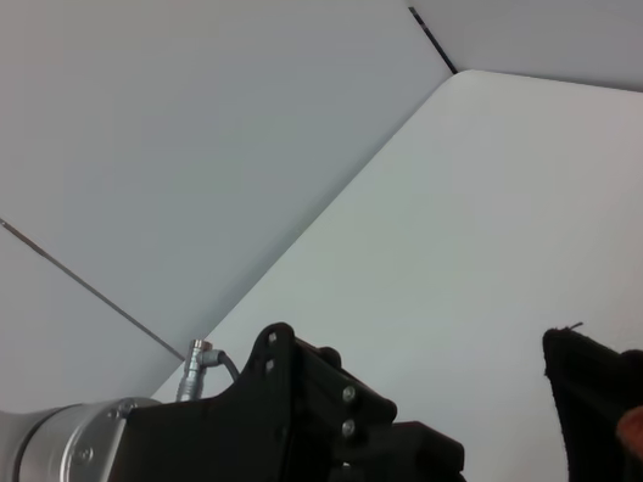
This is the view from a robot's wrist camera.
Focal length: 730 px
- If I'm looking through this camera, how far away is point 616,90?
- 582 mm
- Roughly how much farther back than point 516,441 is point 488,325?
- 73 mm
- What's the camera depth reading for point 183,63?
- 658 mm
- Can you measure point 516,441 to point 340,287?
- 245 mm
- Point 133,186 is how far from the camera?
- 670 mm
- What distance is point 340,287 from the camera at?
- 642 mm
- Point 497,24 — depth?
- 654 mm
